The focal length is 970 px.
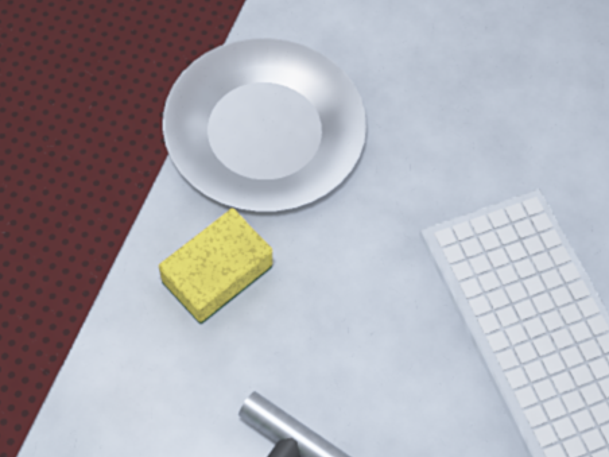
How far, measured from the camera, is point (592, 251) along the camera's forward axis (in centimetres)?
95.3

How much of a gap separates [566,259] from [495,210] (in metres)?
0.083

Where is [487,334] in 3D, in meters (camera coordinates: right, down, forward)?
(0.169, 0.098, 0.894)

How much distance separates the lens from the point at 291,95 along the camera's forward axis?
39.98 inches

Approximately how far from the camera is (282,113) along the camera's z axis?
100.5 cm

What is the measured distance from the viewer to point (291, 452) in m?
0.826

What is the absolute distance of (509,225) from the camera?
94.3 cm

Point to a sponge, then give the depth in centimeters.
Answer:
[216, 266], 88.5 centimeters

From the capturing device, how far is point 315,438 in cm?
83.2

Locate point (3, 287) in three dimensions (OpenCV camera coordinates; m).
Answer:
(-0.502, 0.099, 1.605)

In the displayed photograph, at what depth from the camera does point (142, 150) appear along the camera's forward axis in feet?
5.693

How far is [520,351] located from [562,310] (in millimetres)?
59

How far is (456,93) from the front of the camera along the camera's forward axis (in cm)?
103.0

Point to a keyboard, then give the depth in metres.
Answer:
[594, 426], 0.859 metres

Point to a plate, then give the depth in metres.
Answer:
[264,124], 0.998 metres
